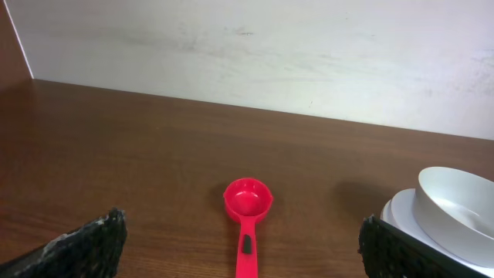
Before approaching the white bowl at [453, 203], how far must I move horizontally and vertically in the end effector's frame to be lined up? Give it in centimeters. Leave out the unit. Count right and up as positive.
[26.5, -14.2]
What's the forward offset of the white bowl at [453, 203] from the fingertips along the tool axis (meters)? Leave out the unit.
0.180
